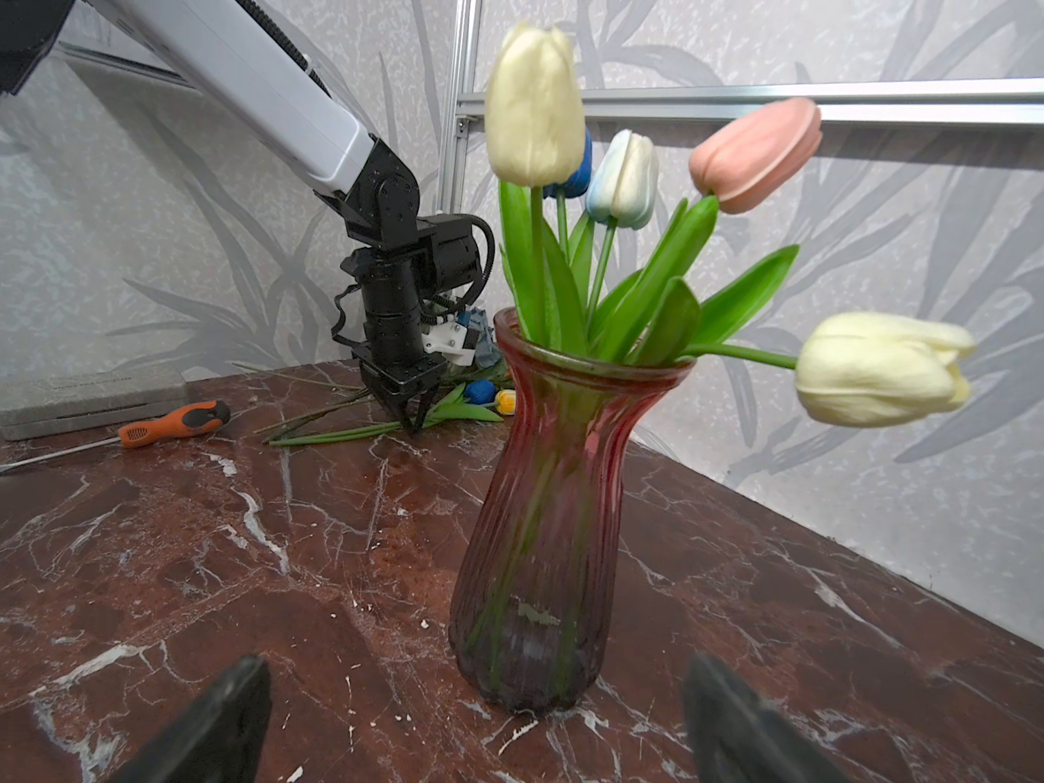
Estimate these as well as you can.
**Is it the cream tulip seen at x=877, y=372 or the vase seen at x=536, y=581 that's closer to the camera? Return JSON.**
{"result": "cream tulip"}

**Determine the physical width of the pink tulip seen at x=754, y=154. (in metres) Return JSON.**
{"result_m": 0.031}

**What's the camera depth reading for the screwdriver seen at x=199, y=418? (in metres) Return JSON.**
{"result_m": 0.496}

